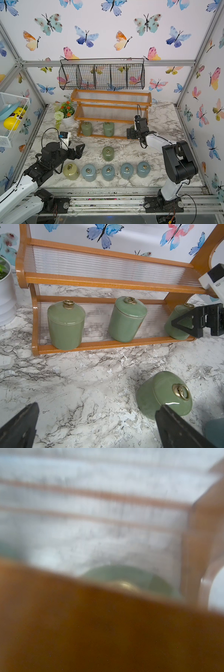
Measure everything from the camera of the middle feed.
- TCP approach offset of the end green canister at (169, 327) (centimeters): 28.0
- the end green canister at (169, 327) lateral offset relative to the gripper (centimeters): right: 21.6
